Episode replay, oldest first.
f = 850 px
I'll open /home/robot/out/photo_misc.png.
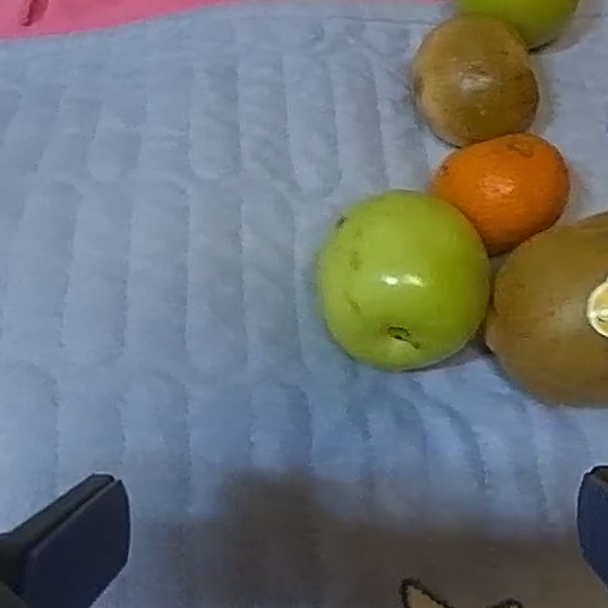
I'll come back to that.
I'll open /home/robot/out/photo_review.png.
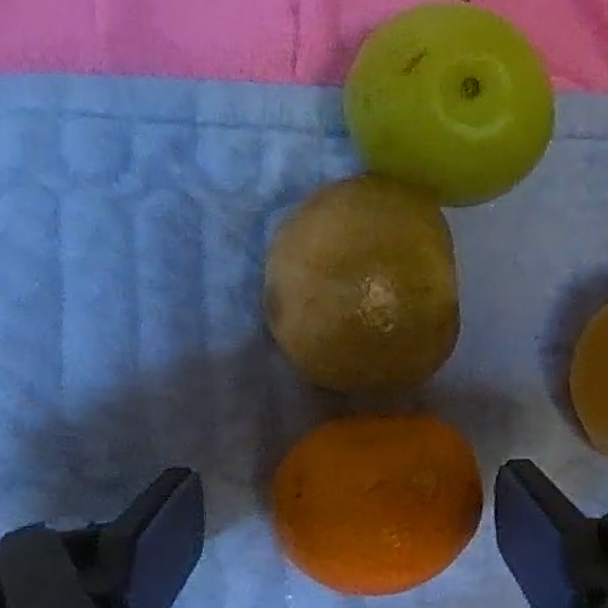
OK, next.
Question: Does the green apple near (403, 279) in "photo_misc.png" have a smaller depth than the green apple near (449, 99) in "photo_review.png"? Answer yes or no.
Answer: no

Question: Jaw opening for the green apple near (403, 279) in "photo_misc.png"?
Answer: approx. 4 centimetres

